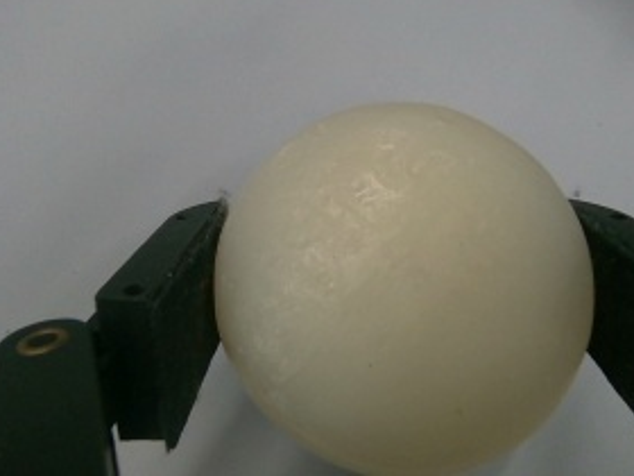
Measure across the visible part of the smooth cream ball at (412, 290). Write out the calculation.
Actual size ≈ 6.1 cm
Edges: (216, 290), (592, 290)
Size in pixels = 592 - 216 = 376 px
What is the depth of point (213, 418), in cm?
11.8
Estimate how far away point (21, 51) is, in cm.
16.0
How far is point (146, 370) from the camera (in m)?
0.068
